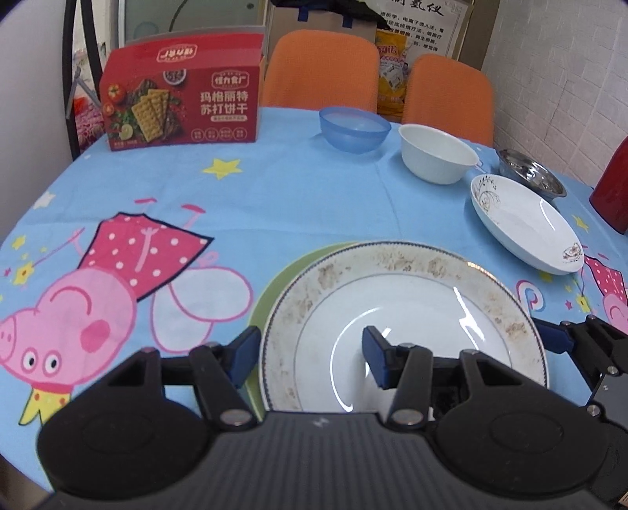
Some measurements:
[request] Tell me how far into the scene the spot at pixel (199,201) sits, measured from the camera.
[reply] Looks like 26.0 centimeters.
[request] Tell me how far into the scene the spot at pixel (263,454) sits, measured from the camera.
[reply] Looks like 4.7 centimeters.
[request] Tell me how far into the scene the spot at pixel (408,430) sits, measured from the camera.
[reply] Looks like 5.7 centimeters.
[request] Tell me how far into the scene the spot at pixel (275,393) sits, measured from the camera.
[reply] Looks like 12.5 centimeters.
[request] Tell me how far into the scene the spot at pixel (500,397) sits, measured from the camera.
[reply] Looks like 6.0 centimeters.
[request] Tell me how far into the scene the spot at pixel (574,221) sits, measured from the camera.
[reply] Looks like 37.7 centimeters.
